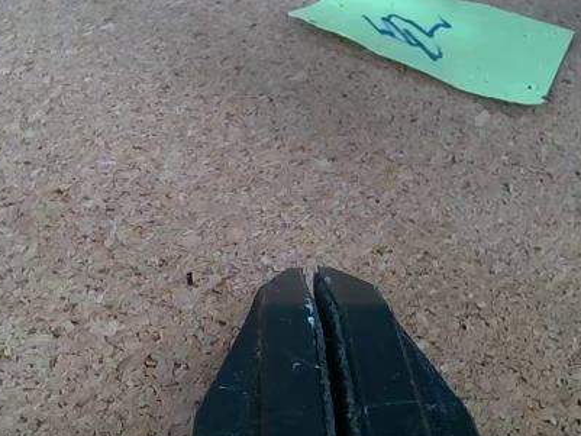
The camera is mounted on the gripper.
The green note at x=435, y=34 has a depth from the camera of 18.1 cm.
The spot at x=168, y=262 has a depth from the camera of 11.2 cm.
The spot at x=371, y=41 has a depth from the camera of 17.5 cm.
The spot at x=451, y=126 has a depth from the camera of 15.0 cm.
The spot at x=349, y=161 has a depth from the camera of 13.7 cm.
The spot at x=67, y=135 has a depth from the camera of 13.6 cm.
